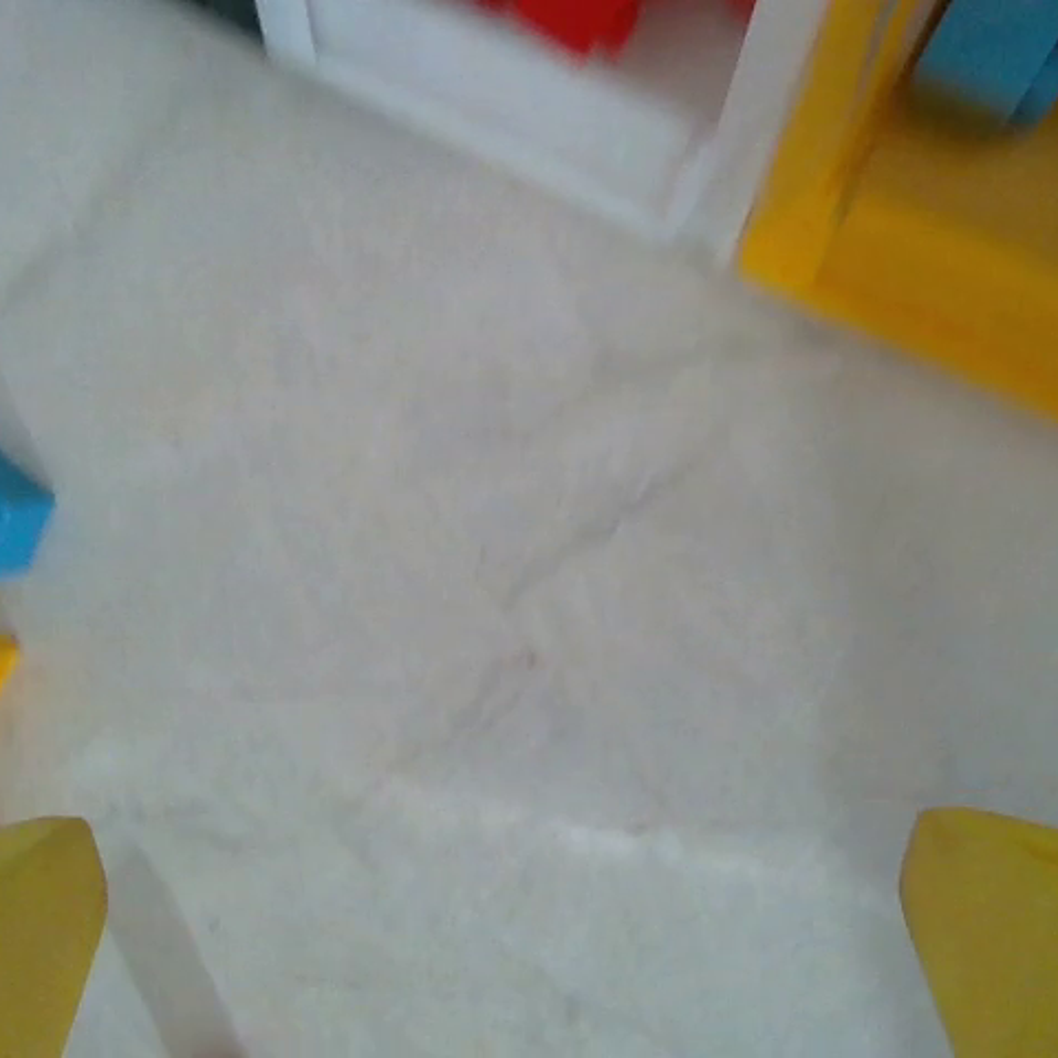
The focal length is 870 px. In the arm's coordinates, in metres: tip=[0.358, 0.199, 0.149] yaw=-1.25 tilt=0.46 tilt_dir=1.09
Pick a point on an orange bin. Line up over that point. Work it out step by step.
Orange bin: pixel (992, 309)
Spot straight below the gripper: (674, 600)
Error right in the picture ≈ 0.061 m
Error up in the picture ≈ 0.065 m
Picture right, in the arm's axes = (cos(yaw), sin(yaw)) = (cos(-1.25), sin(-1.25)) = (0.315, -0.949)
Picture up, in the arm's axes = (-sin(yaw), cos(yaw)) = (0.949, 0.315)
Move = error right * picture right + error up * picture up = 0.061 * (0.315, -0.949) + 0.065 * (0.949, 0.315) = (0.081, -0.037) m
Target = tip + move = (0.358, 0.199) + (0.081, -0.037) = (0.439, 0.162) m
Distance to move = sqrt(0.081^2 + (-0.037)^2) = 0.089 m
Lined up already (within 0.02 m)? 0.089 >= 0.02, so no
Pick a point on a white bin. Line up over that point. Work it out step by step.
White bin: pixel (497, 113)
Spot straight below the gripper: (674, 600)
Error right in the picture ≈ -0.032 m
Error up in the picture ≈ 0.110 m
Picture right, in the arm's axes = (cos(yaw), sin(yaw)) = (cos(-1.25), sin(-1.25)) = (0.315, -0.949)
Picture up, in the arm's axes = (-sin(yaw), cos(yaw)) = (0.949, 0.315)
Move = error right * picture right + error up * picture up = -0.032 * (0.315, -0.949) + 0.110 * (0.949, 0.315) = (0.094, 0.065) m
Target = tip + move = (0.358, 0.199) + (0.094, 0.065) = (0.452, 0.264) m
Distance to move = sqrt(0.094^2 + 0.065^2) = 0.114 m
Lined up already (within 0.02 m)? 0.114 >= 0.02, so no
